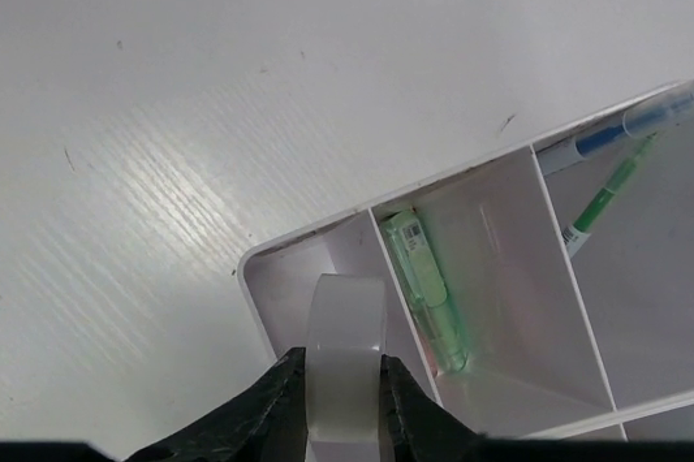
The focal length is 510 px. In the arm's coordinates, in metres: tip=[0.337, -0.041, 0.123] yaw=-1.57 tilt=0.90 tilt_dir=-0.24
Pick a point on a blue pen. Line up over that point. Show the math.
Blue pen: at (638, 120)
Spot straight below the gripper: (342, 364)
Gap right in the picture ≈ 0.086 m
Gap up in the picture ≈ 0.075 m
Picture right, in the arm's axes = (cos(yaw), sin(yaw)) = (cos(-1.57), sin(-1.57)) = (0.001, -1.000)
Picture up, in the arm's axes = (-sin(yaw), cos(yaw)) = (1.000, 0.001)
Move = gap right × picture right + gap up × picture up = 0.086 × (0.001, -1.000) + 0.075 × (1.000, 0.001) = (0.075, -0.086) m
New position = tip + move = (0.337, -0.041) + (0.075, -0.086) = (0.412, -0.127) m
Length of the move = √(0.075² + (-0.086)²) = 0.114 m
Lined up to begin with (within 0.02 m)? 0.114 ≥ 0.02, so no
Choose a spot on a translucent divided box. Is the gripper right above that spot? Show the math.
Translucent divided box: at (310, 233)
Spot straight below the gripper: (342, 364)
Gap right in the picture ≈ -0.004 m
Gap up in the picture ≈ 0.043 m
Picture right, in the arm's axes = (cos(yaw), sin(yaw)) = (cos(-1.57), sin(-1.57)) = (0.001, -1.000)
Picture up, in the arm's axes = (-sin(yaw), cos(yaw)) = (1.000, 0.001)
Move = gap right × picture right + gap up × picture up = -0.004 × (0.001, -1.000) + 0.043 × (1.000, 0.001) = (0.043, 0.004) m
New position = tip + move = (0.337, -0.041) + (0.043, 0.004) = (0.380, -0.037) m
Length of the move = √(0.043² + 0.004²) = 0.043 m
Lined up (within 0.02 m)? 0.043 ≥ 0.02, so no
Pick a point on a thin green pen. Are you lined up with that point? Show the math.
Thin green pen: at (610, 193)
Spot straight below the gripper: (342, 364)
Gap right in the picture ≈ 0.098 m
Gap up in the picture ≈ 0.058 m
Picture right, in the arm's axes = (cos(yaw), sin(yaw)) = (cos(-1.57), sin(-1.57)) = (0.001, -1.000)
Picture up, in the arm's axes = (-sin(yaw), cos(yaw)) = (1.000, 0.001)
Move = gap right × picture right + gap up × picture up = 0.098 × (0.001, -1.000) + 0.058 × (1.000, 0.001) = (0.058, -0.098) m
New position = tip + move = (0.337, -0.041) + (0.058, -0.098) = (0.395, -0.139) m
Length of the move = √(0.058² + (-0.098)²) = 0.114 m
Lined up (within 0.02 m)? 0.114 ≥ 0.02, so no
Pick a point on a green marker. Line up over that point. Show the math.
Green marker: at (426, 292)
Spot straight below the gripper: (342, 364)
Gap right in the picture ≈ 0.063 m
Gap up in the picture ≈ 0.023 m
Picture right, in the arm's axes = (cos(yaw), sin(yaw)) = (cos(-1.57), sin(-1.57)) = (0.001, -1.000)
Picture up, in the arm's axes = (-sin(yaw), cos(yaw)) = (1.000, 0.001)
Move = gap right × picture right + gap up × picture up = 0.063 × (0.001, -1.000) + 0.023 × (1.000, 0.001) = (0.023, -0.063) m
New position = tip + move = (0.337, -0.041) + (0.023, -0.063) = (0.360, -0.104) m
Length of the move = √(0.023² + (-0.063)²) = 0.067 m
Lined up to begin with (within 0.02 m)? 0.067 ≥ 0.02, so no
